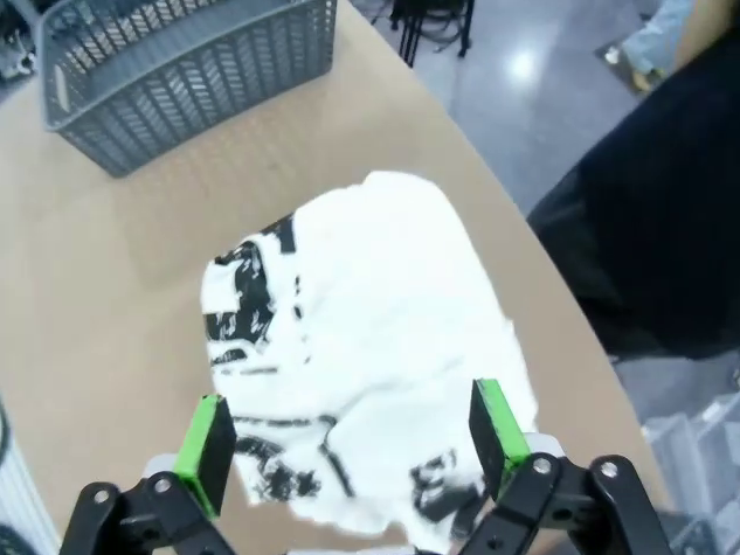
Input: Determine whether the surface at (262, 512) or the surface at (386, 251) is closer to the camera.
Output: the surface at (386, 251)
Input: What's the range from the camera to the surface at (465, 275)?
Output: about 9.0 inches
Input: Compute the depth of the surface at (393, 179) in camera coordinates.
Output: about 9.4 inches
